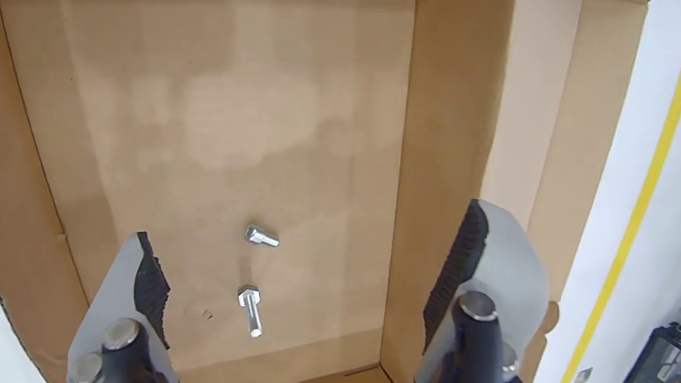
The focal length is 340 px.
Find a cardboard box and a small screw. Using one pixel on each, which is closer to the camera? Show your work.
Cardboard box: at (327, 52), depth ≈ 18.4 cm
Small screw: at (255, 235), depth ≈ 20.7 cm
Compare the depths: 18.4 < 20.7
Answer: cardboard box
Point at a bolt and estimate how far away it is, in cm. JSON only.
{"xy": [248, 295], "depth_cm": 22.4}
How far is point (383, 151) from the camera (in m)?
0.22
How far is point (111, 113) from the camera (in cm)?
16.7
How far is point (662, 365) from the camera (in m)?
1.94
